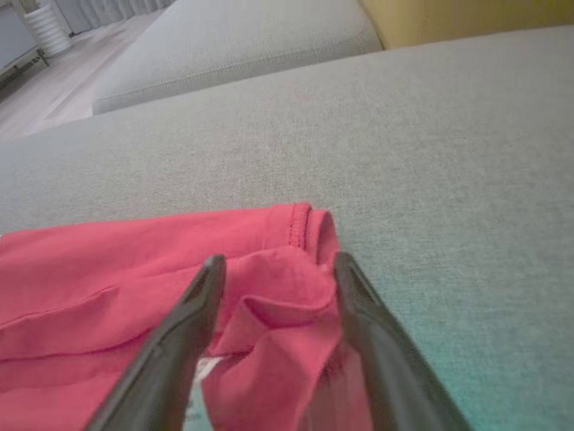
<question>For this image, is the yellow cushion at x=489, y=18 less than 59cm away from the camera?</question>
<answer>Yes</answer>
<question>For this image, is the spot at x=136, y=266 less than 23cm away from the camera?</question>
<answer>Yes</answer>
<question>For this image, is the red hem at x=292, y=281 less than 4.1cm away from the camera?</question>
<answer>No</answer>
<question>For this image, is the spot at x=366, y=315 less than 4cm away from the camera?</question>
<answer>No</answer>
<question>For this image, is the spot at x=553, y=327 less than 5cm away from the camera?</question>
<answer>No</answer>
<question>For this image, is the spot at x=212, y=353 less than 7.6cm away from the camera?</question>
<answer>No</answer>
